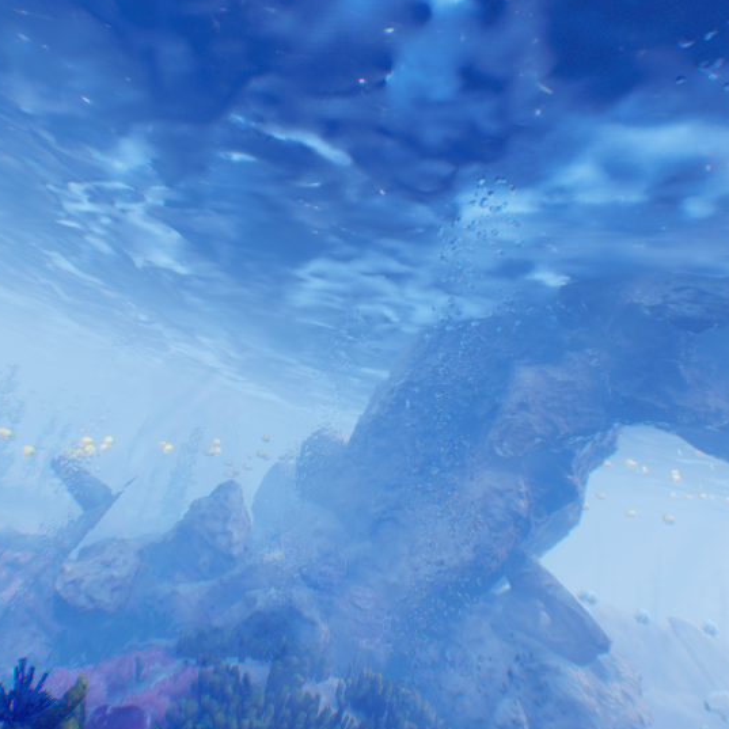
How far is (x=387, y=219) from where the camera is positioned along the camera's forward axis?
1112 centimetres

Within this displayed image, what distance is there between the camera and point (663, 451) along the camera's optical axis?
28.6 meters

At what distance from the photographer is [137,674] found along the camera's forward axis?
9942mm

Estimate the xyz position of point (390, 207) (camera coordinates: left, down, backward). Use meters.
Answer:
(-0.62, -3.91, -10.60)

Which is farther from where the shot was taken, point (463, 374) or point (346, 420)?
point (346, 420)

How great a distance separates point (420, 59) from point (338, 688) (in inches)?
504

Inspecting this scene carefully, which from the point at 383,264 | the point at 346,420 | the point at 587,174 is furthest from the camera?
the point at 346,420

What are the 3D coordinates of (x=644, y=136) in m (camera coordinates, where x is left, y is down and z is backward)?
(-4.68, -3.84, -7.30)

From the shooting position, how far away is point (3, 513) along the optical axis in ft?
77.7

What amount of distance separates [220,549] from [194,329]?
1477cm

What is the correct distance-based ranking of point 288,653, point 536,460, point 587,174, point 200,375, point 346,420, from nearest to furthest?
point 587,174 < point 288,653 < point 536,460 < point 200,375 < point 346,420

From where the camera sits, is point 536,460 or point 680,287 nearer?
point 680,287

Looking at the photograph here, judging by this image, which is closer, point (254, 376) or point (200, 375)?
point (254, 376)

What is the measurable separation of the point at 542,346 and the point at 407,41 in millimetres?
10125

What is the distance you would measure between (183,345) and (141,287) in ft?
37.2

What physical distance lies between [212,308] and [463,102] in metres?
17.2

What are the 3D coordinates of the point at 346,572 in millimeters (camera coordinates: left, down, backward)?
(681, 7581, -16239)

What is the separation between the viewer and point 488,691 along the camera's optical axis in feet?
39.7

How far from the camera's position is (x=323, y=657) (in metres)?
10.8

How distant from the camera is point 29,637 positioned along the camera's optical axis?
1178cm

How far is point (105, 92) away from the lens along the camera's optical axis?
894 centimetres

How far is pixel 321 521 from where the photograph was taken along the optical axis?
19.0 m

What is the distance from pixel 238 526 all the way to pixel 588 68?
1664cm
